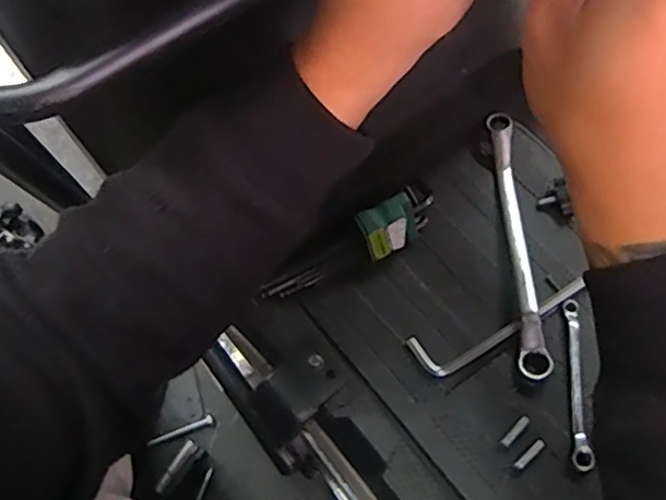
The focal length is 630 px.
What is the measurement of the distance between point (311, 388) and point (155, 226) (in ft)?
0.87

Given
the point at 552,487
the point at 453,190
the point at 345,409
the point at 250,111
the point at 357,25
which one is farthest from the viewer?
the point at 453,190

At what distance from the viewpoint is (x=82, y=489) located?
34.4cm

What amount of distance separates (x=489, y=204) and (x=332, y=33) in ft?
1.16

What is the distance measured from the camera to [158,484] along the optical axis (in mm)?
833

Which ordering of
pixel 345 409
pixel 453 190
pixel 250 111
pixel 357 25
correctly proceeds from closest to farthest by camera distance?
1. pixel 357 25
2. pixel 250 111
3. pixel 345 409
4. pixel 453 190

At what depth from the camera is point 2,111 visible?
303mm

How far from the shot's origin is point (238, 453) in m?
0.86

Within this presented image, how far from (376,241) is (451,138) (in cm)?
13.3

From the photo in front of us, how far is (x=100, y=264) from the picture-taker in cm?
33.1

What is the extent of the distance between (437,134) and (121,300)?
0.35 metres

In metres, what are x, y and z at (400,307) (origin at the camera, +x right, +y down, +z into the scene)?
(0.060, 0.051, 0.565)

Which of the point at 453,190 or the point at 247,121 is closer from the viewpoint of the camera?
the point at 247,121

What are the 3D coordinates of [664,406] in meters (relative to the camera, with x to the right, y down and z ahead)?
(0.125, 0.059, 0.239)

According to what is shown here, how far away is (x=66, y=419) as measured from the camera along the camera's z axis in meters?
0.31

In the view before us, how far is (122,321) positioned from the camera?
0.33 meters

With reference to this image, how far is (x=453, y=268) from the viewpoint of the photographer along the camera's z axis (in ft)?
1.89

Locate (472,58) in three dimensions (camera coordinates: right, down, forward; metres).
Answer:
(0.119, -0.163, 0.540)

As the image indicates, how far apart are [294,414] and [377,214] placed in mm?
187

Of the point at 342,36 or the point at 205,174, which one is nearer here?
the point at 342,36

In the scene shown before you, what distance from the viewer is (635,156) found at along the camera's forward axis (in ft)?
0.77

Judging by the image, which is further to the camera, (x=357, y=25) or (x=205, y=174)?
(x=205, y=174)

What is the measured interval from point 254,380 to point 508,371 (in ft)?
0.71
